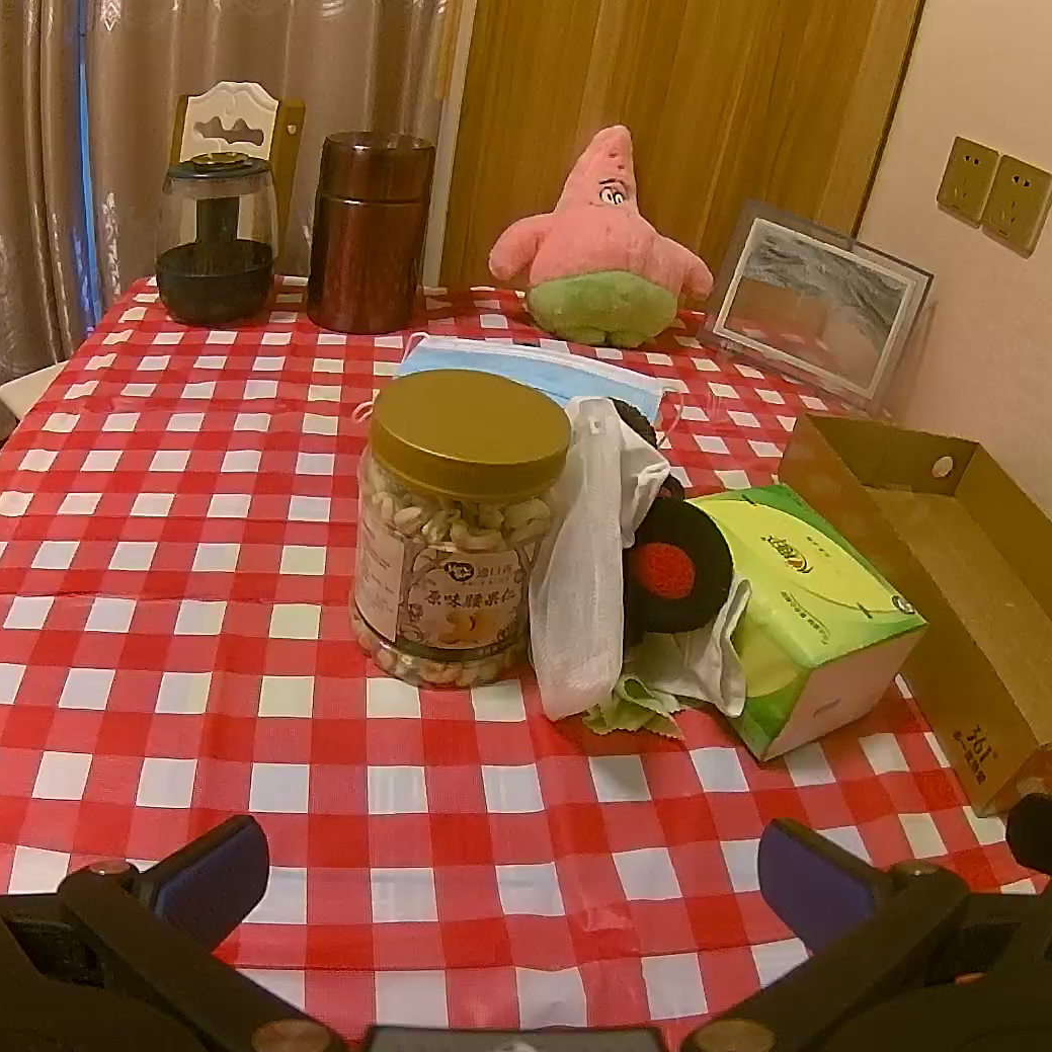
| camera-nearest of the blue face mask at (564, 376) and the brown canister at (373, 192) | blue face mask |
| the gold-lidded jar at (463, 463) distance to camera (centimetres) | 30 |
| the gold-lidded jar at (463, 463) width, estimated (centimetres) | 8 |
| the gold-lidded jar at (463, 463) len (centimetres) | 16 |
